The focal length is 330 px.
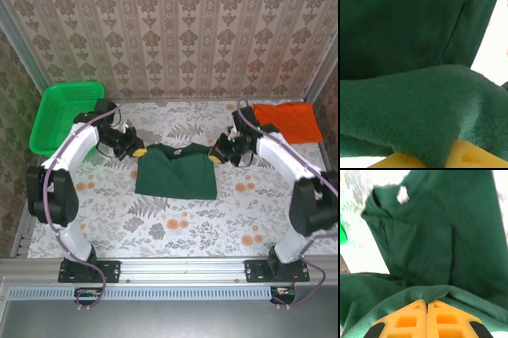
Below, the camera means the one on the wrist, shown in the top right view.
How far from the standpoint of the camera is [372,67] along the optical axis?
272 millimetres

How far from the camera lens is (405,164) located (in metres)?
0.081

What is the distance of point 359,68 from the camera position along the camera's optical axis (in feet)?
0.867

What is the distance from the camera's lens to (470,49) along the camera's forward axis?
0.364 meters

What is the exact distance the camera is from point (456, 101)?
10.2 centimetres

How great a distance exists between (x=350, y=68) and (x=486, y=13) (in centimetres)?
17.0

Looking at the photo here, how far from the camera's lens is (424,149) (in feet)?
0.274

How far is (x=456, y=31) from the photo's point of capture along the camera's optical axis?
330mm

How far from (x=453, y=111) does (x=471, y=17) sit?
0.253 meters

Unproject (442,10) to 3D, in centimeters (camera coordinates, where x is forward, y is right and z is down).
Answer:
(29.8, 1.7, -6.8)

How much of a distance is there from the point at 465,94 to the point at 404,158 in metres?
0.032

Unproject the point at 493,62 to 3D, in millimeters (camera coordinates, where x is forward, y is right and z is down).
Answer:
(427, 90, -29)

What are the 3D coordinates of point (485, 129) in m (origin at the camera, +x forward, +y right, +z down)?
(0.116, 0.021, 0.015)

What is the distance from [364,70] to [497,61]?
0.223 metres

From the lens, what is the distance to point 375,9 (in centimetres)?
24.6

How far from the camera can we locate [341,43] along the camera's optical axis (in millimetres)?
241
